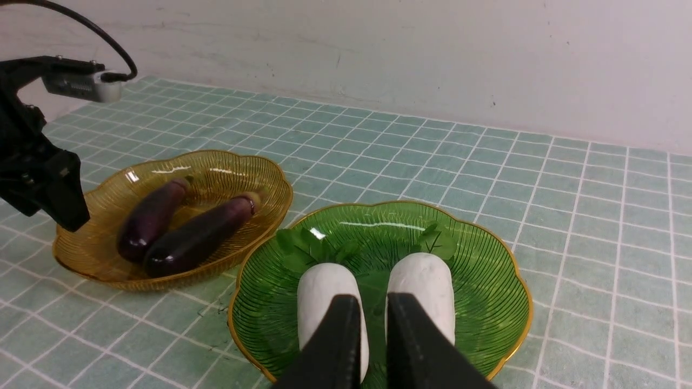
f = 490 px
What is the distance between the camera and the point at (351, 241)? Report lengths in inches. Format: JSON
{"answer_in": 20.1}
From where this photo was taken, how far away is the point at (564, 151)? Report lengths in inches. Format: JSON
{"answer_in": 28.2}
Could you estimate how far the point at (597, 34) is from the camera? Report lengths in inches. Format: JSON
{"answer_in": 26.3}
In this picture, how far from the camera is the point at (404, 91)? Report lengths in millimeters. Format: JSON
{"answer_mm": 839}
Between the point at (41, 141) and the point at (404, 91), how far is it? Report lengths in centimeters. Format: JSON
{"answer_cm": 56.5}
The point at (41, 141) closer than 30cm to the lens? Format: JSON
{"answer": false}
